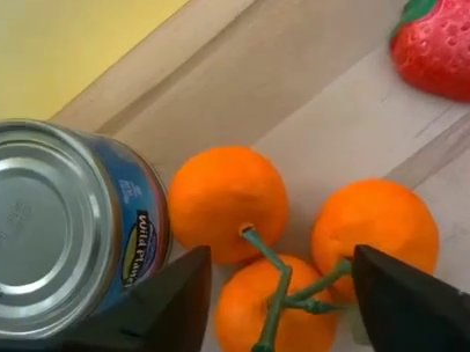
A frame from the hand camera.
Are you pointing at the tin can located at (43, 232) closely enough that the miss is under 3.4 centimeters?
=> No.
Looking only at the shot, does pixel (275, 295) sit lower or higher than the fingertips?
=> Lower.
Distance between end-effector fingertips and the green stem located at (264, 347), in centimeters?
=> ~3.4 centimeters.
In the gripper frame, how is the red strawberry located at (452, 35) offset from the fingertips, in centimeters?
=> Right 6.1 centimeters, then up 6.3 centimeters, then forward 4.6 centimeters.
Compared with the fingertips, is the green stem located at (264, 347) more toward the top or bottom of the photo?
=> Bottom.
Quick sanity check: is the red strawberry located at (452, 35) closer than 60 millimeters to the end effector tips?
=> No.
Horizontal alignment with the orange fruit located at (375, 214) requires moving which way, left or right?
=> Right.
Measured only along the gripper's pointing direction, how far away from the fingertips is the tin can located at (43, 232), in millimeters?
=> ~17 millimeters.
